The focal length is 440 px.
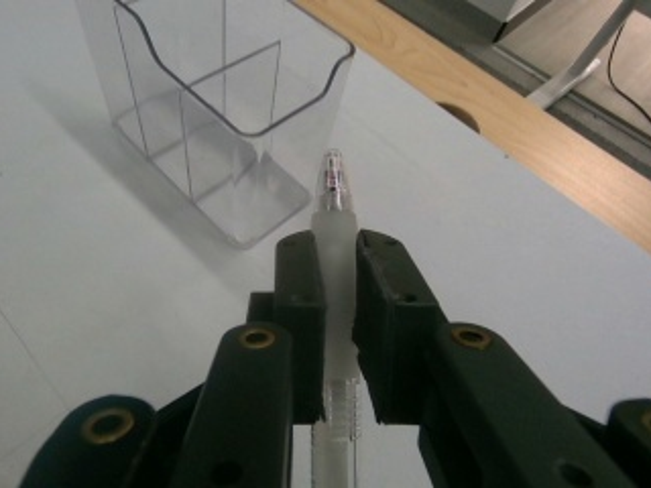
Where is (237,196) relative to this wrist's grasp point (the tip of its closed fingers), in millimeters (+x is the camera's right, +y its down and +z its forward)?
(-42, -28, 86)

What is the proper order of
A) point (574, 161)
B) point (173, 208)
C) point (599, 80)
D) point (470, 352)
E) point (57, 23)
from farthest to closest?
point (599, 80), point (574, 161), point (57, 23), point (173, 208), point (470, 352)

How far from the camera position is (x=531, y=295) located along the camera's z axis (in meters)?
0.260

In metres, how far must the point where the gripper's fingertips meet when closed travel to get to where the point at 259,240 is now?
0.134

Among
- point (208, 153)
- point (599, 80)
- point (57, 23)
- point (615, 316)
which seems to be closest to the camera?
point (208, 153)

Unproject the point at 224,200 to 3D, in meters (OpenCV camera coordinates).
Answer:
(-0.048, -0.021, 0.209)

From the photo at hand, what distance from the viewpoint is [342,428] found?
8.5 centimetres

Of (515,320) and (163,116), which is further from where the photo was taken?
(515,320)

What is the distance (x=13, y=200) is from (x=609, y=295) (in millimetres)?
343

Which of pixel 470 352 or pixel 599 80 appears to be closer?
pixel 470 352

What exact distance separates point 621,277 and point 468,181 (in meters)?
0.107

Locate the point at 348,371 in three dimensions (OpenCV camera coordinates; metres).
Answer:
(0.004, 0.025, 0.088)

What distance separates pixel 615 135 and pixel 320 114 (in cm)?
152.9

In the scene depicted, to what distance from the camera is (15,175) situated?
235mm

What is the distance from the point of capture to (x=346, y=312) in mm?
90

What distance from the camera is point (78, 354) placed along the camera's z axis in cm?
19.4

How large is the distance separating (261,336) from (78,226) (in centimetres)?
20.0

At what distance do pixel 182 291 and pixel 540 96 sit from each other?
144.3 cm

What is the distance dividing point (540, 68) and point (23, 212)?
1.673 m

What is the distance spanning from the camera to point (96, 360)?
0.194 metres

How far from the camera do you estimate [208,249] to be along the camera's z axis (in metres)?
0.235

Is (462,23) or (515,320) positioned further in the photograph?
(462,23)

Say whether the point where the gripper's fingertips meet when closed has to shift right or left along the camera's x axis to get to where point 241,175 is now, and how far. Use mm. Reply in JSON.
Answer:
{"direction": "left", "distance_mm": 37}

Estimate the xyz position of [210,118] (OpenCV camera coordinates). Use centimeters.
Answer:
(-4.5, -4.9, 17.1)

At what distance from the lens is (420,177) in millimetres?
291

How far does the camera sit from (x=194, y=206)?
24.4 centimetres

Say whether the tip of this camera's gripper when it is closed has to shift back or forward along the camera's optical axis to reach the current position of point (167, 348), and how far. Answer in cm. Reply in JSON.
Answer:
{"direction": "forward", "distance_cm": 9.1}
